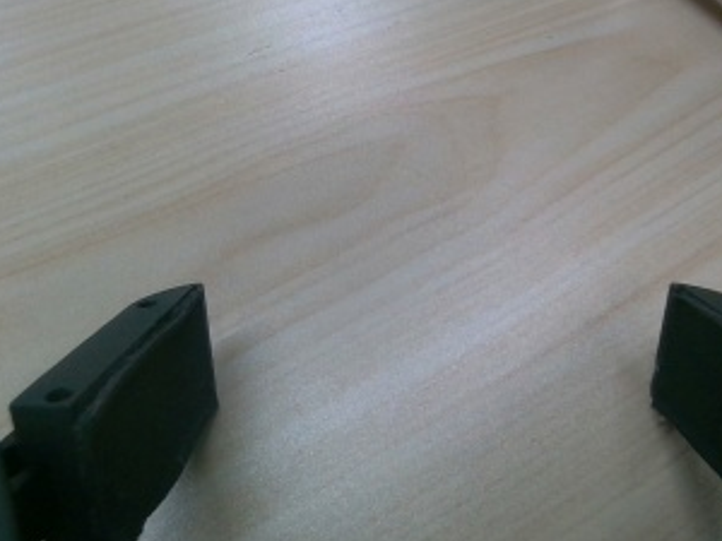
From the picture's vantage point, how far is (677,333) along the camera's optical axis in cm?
8.1

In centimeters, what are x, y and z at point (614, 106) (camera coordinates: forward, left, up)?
(13.7, -6.8, 4.4)

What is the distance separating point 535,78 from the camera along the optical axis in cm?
14.3

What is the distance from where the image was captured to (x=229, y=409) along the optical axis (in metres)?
0.103

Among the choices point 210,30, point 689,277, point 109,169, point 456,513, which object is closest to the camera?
point 456,513

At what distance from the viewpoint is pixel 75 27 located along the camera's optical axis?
0.160m

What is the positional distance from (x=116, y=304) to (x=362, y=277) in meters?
0.054

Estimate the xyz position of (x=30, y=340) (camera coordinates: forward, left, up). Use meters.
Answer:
(0.112, 0.070, -0.015)

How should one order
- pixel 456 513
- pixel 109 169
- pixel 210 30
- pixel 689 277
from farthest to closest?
pixel 210 30, pixel 109 169, pixel 689 277, pixel 456 513

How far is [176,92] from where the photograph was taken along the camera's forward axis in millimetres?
145

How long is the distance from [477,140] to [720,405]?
0.274ft

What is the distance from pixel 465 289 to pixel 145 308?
0.213ft

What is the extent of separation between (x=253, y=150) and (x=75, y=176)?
1.75 inches

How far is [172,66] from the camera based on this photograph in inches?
5.91

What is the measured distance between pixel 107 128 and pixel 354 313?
0.279 feet

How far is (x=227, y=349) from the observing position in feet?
0.358

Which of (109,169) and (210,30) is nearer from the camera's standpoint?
(109,169)

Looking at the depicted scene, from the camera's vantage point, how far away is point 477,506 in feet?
0.304

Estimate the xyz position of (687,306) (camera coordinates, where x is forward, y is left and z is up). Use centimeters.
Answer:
(7.8, -5.0, -0.6)

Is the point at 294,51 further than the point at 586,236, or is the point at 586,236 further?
the point at 294,51

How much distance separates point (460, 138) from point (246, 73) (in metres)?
0.063

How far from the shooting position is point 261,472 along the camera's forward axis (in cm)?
9.7

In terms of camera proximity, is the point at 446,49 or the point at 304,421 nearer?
the point at 304,421
